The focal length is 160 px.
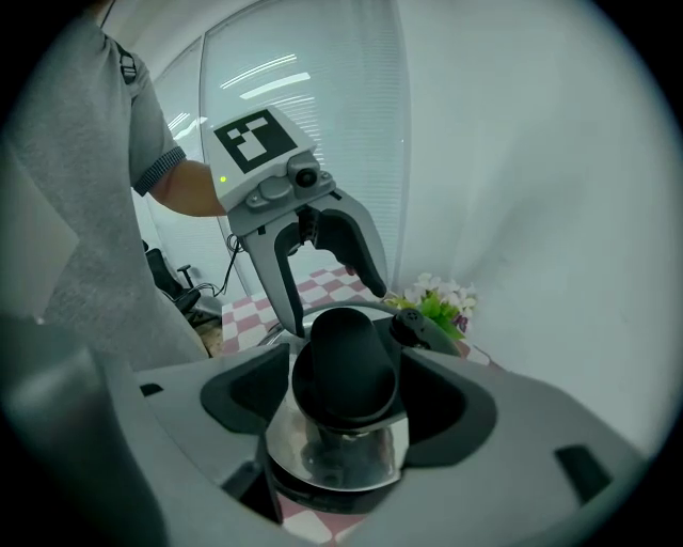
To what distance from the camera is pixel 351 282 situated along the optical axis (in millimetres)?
656

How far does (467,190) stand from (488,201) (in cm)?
14.0

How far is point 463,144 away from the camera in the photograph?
1.460 ft

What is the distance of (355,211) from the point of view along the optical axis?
0.490ft

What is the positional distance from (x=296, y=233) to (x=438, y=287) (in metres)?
0.302

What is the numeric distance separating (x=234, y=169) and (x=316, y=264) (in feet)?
2.594

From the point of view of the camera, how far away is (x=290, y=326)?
0.373ft

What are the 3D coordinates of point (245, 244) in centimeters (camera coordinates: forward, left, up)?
(12.0, 8.1, 2.1)

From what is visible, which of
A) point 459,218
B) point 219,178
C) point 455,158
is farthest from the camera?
point 459,218

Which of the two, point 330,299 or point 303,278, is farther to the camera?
point 303,278

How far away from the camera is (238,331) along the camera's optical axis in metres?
0.441

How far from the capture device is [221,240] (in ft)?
2.998

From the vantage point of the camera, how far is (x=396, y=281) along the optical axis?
0.821 m

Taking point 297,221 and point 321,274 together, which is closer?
point 297,221

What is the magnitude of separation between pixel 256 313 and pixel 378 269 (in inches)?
20.59

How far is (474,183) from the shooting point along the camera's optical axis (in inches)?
19.35

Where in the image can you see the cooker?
(339, 457)

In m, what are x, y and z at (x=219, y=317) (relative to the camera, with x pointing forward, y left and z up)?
(1.418, 1.323, -0.502)
